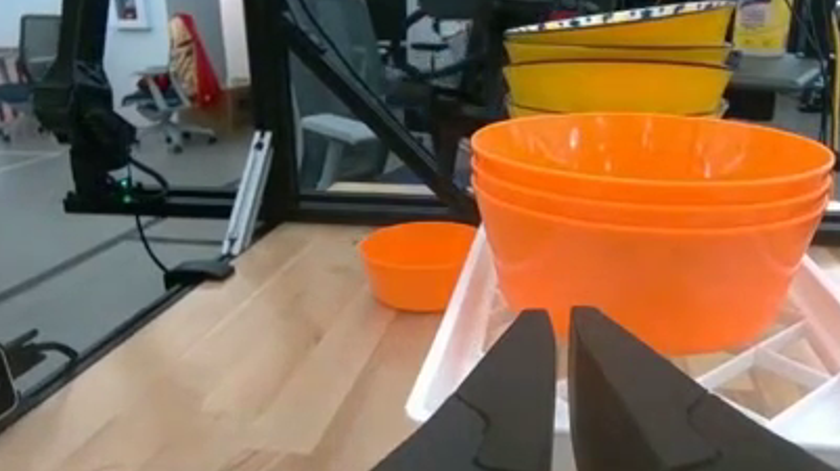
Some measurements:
### How far left or right should I steer the arm to line up with the orange bowl at (x=692, y=285), in centimeters? Count right as positive.
4.3

### How far forward must the end effector still travel before its fingertips draw level with the orange bowl at (x=692, y=285), in centimeters?
7.3

